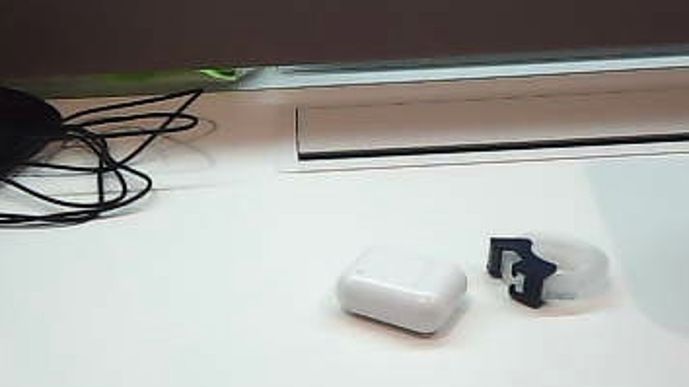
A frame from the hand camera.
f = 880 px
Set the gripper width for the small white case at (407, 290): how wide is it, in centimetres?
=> Around 3.4 cm
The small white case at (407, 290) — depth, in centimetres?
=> Around 39.5 cm
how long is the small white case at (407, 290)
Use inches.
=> Around 2.1 in
